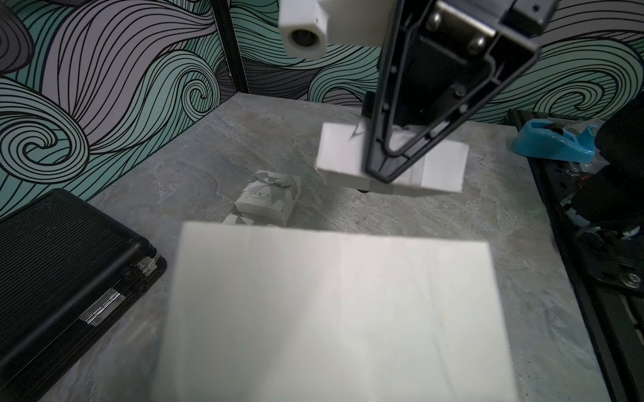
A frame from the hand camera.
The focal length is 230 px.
The camera is separated from the black case at <79, 267> by 23 centimetres.
Relative to the gripper, the black case at <79, 267> is on the left.
Distance from the claw tips to the grey ribbon bow at <280, 186> is estimated at 26 centimetres.
